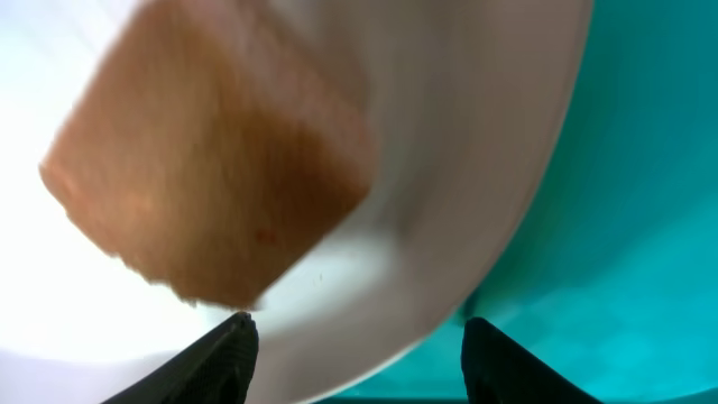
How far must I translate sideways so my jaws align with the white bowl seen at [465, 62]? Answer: Right 2 cm
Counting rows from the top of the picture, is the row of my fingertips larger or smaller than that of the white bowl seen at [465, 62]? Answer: Larger
